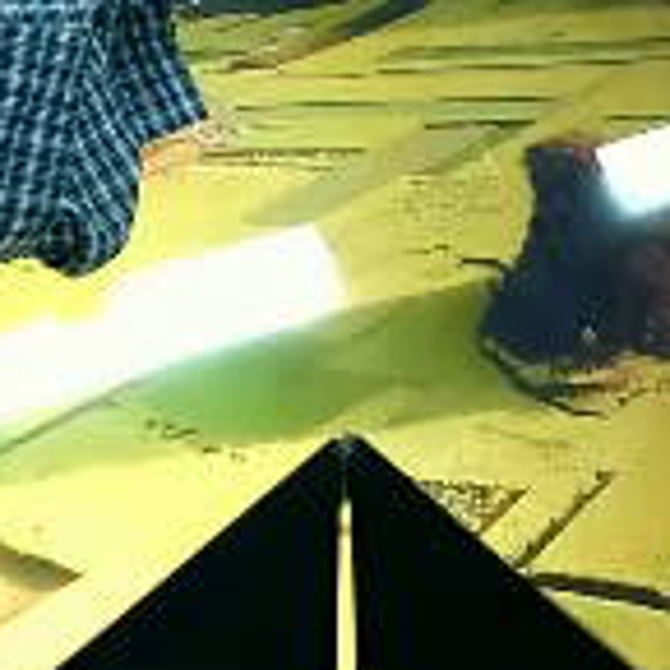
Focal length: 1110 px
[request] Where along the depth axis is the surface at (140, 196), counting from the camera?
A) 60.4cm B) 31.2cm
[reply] A) 60.4cm
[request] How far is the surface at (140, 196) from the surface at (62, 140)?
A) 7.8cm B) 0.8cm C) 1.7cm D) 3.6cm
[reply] A) 7.8cm
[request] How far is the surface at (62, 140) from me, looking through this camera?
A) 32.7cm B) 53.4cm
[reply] B) 53.4cm
